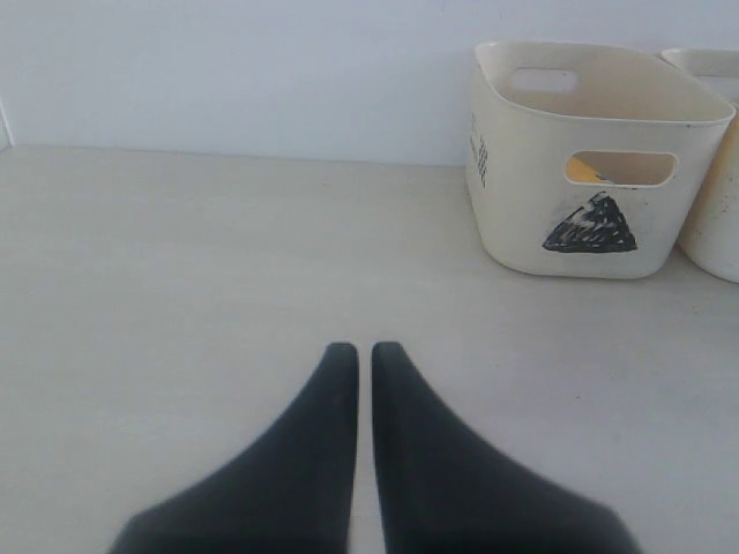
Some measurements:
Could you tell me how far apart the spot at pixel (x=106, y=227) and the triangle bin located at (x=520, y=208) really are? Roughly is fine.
36 centimeters

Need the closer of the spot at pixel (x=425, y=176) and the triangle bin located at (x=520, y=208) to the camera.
the triangle bin located at (x=520, y=208)

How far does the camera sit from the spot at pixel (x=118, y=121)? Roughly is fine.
66 centimeters

